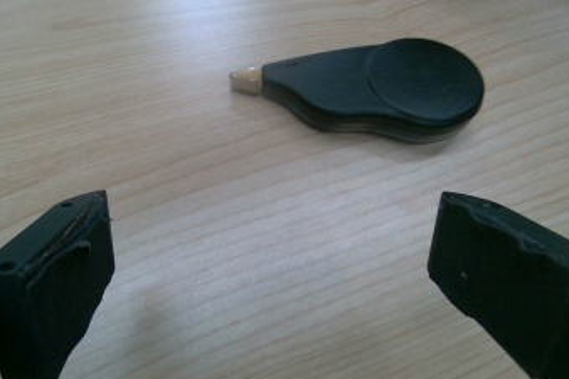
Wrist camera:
How long would the black teardrop-shaped correction tape near (398,88) be if I held it up to a ruler?
A) 99 millimeters
B) 349 millimeters
C) 186 millimeters
A)

